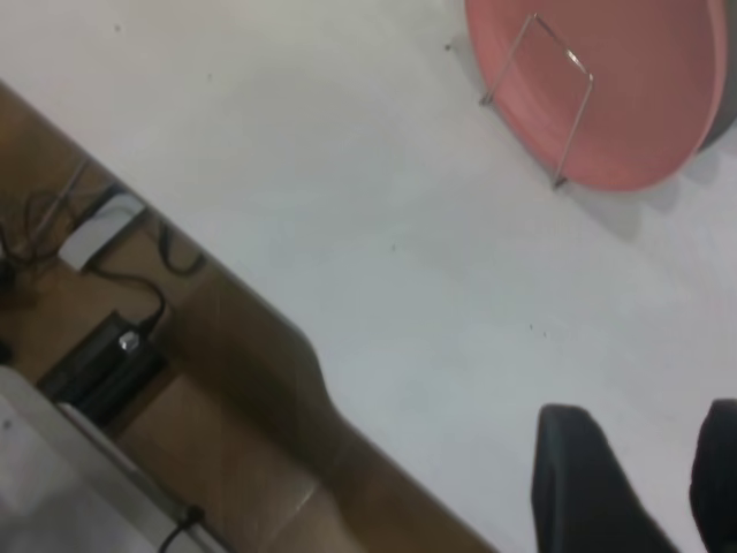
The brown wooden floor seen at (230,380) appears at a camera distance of 132.7 cm.
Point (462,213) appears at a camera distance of 48.9 cm.
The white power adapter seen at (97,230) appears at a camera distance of 142.6 cm.
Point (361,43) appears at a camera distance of 54.0 cm.
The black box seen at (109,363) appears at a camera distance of 126.9 cm.
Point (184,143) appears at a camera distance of 50.4 cm.
